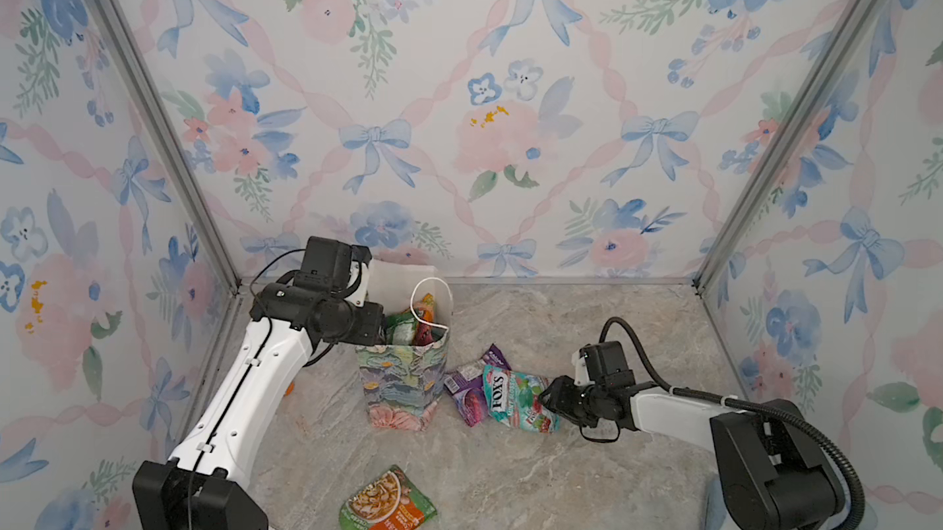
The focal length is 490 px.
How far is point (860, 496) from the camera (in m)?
0.436
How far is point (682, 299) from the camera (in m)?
1.198
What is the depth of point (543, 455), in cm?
94.5
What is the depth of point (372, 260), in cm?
76.0
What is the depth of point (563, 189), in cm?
107.7
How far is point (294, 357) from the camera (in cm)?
53.2
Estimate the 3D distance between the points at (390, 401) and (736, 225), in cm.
86.3
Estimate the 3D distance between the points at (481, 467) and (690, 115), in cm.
78.2
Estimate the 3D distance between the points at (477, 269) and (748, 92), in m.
0.649
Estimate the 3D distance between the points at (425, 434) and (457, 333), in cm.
26.8
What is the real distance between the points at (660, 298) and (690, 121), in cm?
41.3
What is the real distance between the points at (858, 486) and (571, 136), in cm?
76.8
